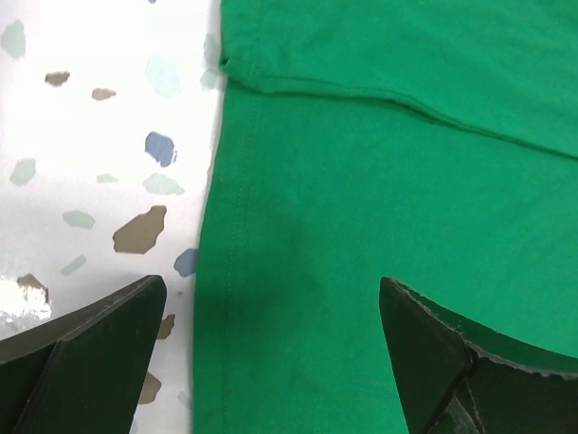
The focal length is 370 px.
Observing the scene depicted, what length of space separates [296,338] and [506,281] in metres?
0.157

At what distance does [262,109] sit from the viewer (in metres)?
0.177

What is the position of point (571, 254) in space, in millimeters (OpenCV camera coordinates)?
(214, 28, 274)

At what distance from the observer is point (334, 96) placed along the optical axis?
192 mm

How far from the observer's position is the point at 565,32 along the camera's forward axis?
26.2cm

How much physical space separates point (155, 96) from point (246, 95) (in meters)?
0.040

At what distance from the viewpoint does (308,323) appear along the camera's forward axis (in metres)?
0.189

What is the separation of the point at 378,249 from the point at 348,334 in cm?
4.9

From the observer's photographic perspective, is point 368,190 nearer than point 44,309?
No

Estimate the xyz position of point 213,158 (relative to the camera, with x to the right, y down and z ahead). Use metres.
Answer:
(-0.034, -0.027, 0.170)

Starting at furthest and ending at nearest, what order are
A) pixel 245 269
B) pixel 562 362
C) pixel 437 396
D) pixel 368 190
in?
pixel 368 190 → pixel 245 269 → pixel 437 396 → pixel 562 362

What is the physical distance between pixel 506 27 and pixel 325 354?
0.235 metres

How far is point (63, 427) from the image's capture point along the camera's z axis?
0.264 ft

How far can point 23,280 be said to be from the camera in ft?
0.464

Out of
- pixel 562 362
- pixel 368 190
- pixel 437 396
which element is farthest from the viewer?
pixel 368 190

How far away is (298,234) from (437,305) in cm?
8.8

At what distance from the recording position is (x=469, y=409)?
76mm

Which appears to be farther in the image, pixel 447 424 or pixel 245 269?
pixel 245 269

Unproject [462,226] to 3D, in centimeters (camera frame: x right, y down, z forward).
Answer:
(10.9, 0.6, 22.9)

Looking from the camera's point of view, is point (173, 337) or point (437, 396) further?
point (173, 337)

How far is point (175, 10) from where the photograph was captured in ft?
0.531

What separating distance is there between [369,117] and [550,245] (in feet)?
0.576

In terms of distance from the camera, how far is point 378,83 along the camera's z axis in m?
0.199
